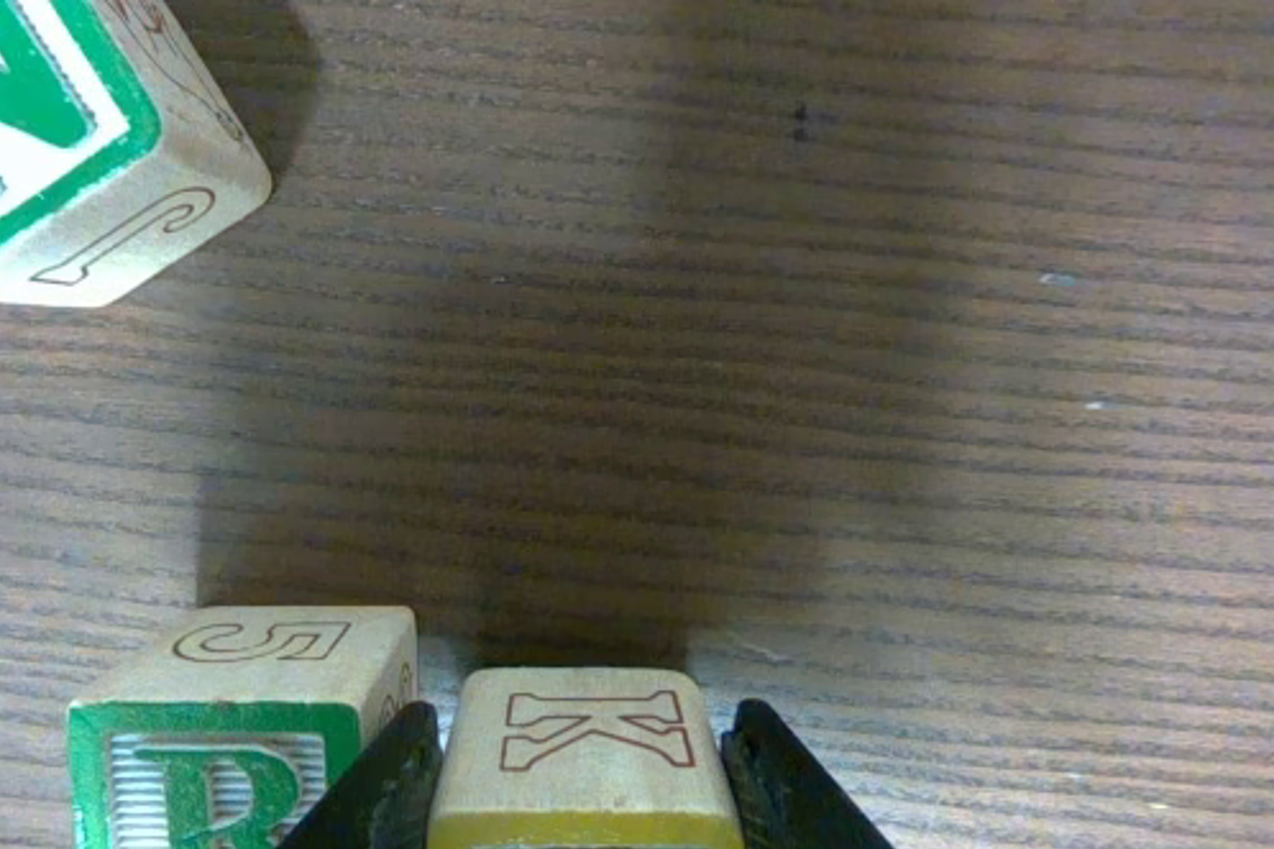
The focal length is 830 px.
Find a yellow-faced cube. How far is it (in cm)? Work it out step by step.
Pixel: (581, 829)
Edges: (438, 794), (730, 794)
Span in pixels = 730 - 438 = 292 px
Actual span ≈ 2.7 cm
Depth = focal length * actual span / span in pixels = 830 * 2.7 / 292 = 7.7 cm
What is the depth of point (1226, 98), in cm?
10.3
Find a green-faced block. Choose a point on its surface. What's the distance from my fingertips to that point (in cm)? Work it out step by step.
Where the fingertips would meet: pixel (561, 754), depth ≈ 9.5 cm
Green-faced block: pixel (223, 727), depth ≈ 8.2 cm
Forward = object depth - fingertip depth = 8.2 - 9.5 = -1.3 cm
Right of the fingertips ≈ -3.3 cm
Down from the fingertips ≈ -0.7 cm
Straight-line distance = sqrt(forward^2 + right^2 + down^2) = sqrt((-1.3)^2 + (-3.3)^2 + (-0.7)^2) = 3.6 cm
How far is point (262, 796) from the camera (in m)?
0.083
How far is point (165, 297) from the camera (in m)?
0.106
